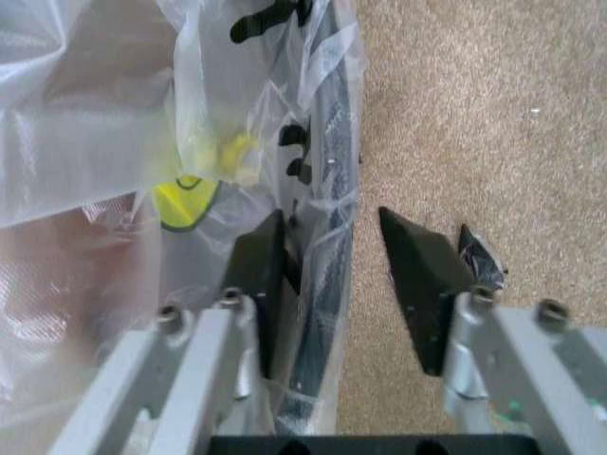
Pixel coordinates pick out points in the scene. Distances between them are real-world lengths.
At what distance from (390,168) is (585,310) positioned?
226mm

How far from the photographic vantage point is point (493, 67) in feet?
1.033

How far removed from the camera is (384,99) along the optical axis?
0.324m

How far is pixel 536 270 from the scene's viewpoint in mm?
314

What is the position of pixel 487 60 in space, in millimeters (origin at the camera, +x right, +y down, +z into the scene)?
(195, -131, 315)

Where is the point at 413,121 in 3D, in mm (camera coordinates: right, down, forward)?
(120, -84, 322)

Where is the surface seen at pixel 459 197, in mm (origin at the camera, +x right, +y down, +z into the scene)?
(166, -25, 318)

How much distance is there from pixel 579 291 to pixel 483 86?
185mm

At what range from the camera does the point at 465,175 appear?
31.8 cm

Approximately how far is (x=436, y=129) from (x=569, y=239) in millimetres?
158

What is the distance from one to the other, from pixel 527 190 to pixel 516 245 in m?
0.044

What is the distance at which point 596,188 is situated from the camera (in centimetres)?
30.8

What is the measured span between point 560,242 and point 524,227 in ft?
0.120

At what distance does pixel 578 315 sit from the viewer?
0.312m

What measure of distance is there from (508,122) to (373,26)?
15.9 cm

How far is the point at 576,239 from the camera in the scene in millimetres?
310

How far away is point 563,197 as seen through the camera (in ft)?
1.018

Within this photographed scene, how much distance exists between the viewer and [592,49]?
0.307 metres
